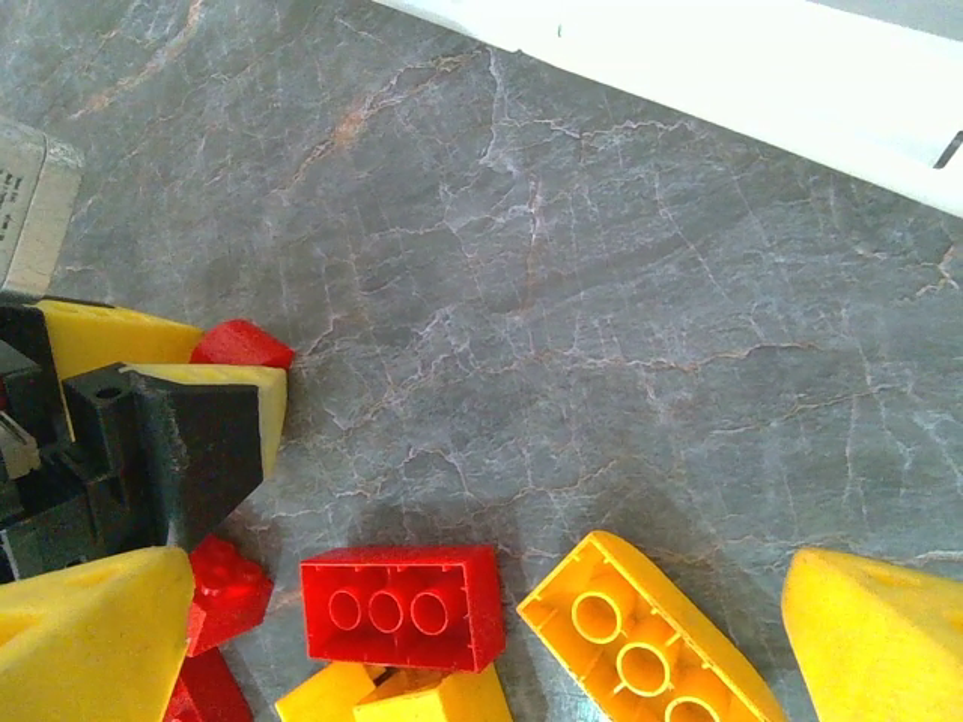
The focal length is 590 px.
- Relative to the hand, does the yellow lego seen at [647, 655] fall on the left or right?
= right
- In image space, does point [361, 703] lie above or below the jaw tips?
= below
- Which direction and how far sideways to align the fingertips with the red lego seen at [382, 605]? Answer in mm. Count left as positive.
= 33
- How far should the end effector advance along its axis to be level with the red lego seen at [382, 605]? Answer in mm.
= 63
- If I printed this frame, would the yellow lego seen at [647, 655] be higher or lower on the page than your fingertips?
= lower
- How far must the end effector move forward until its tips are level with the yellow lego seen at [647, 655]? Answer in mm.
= 33
